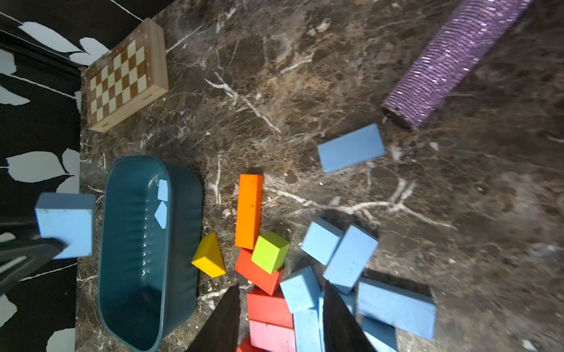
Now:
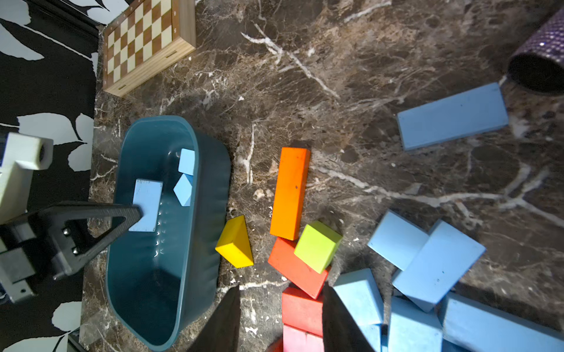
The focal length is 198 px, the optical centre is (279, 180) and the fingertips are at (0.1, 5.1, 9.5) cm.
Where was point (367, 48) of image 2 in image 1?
[297, 94]
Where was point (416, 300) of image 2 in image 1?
[339, 286]
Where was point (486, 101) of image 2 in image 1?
[371, 136]
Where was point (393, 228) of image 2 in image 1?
[317, 233]
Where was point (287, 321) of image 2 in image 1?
[252, 316]
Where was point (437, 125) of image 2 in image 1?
[343, 154]
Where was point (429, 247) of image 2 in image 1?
[343, 245]
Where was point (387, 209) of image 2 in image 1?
[315, 219]
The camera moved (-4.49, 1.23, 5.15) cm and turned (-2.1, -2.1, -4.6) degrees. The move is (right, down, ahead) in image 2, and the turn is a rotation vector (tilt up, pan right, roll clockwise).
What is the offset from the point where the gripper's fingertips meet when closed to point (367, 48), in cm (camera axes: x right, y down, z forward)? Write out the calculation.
Match in image 1: (297, 94)
Lens distortion: small
Corrected for the turn = (297, 94) rotated by (2.1, 2.1, 4.6) degrees = (312, 87)
Shift in x = 312 - 367 = -55 px
Pixels from centre = 312 - 279 = 33 px
Depth = (focal length × move right - pixels from centre × move ahead) / shift = (198 × (-4.49) - 33 × 5.15) / (-55) = (-889.02 - 169.95) / (-55) = -1058.97 / (-55) = 19.3 cm
Right of the camera ≈ 8.6 cm
Down from the camera ≈ -12.1 cm
Offset = (right, down, depth) - fingertips = (8.6, -12.1, 19.3) - (0.1, 5.1, 9.5) = (8.5, -17.2, 9.8) cm
Between the fingers? no
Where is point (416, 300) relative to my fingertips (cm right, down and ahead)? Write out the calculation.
Match in image 1: (339, 286)
Lens distortion: small
Corrected for the turn = (339, 286) rotated by (2.1, 2.1, 4.6) degrees = (337, 283)
Shift in x = 337 - 416 = -79 px
Pixels from centre = 337 - 279 = 58 px
Depth = (focal length × move right - pixels from centre × move ahead) / shift = (198 × (-4.49) - 58 × 5.15) / (-79) = (-889.02 - 298.7) / (-79) = -1187.72 / (-79) = 15.0 cm
Right of the camera ≈ 10.4 cm
Down from the camera ≈ 8.5 cm
Offset = (right, down, depth) - fingertips = (10.4, 8.5, 15.0) - (0.1, 5.1, 9.5) = (10.3, 3.4, 5.5) cm
Between the fingers? no
